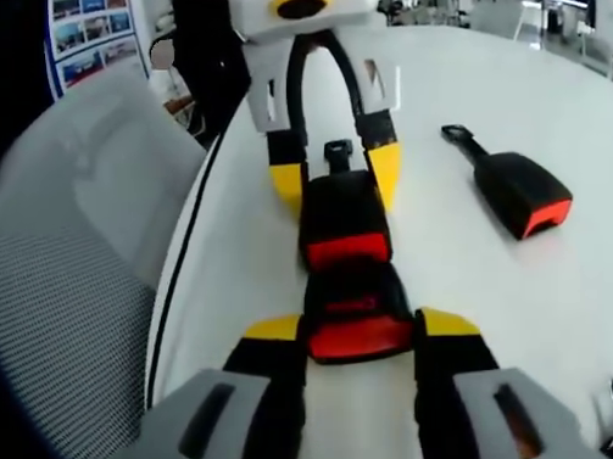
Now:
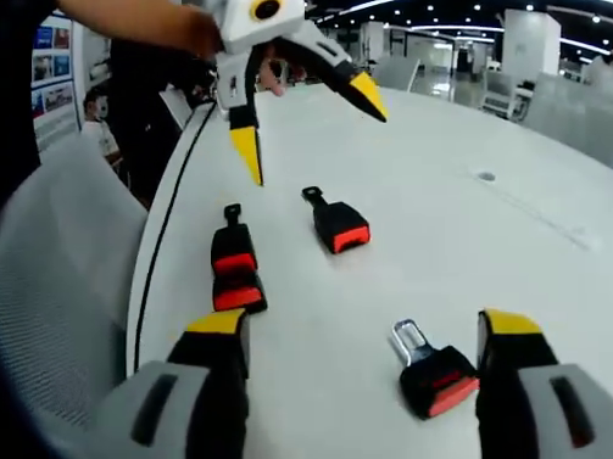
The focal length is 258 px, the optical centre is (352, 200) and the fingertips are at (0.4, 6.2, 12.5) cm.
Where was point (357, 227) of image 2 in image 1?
[558, 199]
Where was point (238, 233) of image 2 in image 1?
[353, 190]
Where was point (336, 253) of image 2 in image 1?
[523, 238]
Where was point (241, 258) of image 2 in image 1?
[363, 243]
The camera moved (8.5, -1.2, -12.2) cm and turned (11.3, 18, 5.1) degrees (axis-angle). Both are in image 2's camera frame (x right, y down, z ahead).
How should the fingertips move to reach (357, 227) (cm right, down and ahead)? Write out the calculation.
Match in image 1: (558, 199)
Lens distortion: too large to triangulate
Depth ≈ 28.3 cm
Right of the camera = (x - centre x) × depth / focal length = (357 - 352) × 28.3 / 258 = 0.5 cm
Down from the camera = (y - centre y) × depth / focal length = (227 - 200) × 28.3 / 258 = 3.0 cm
Offset = (right, down, depth) - fingertips = (0.5, 3.0, 28.3) - (0.4, 6.2, 12.5) = (0.1, -3.2, 15.8) cm
Would closing now pinch that exact spot? no
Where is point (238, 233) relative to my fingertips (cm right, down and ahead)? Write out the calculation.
Match in image 1: (353, 190)
Lens distortion: too large to triangulate
Depth ≈ 27.4 cm
Right of the camera ≈ -13.1 cm
Down from the camera ≈ 3.7 cm
Offset = (right, down, depth) - fingertips = (-13.1, 3.7, 27.4) - (0.4, 6.2, 12.5) = (-13.5, -2.5, 14.9) cm
Would closing now pinch that exact spot? no
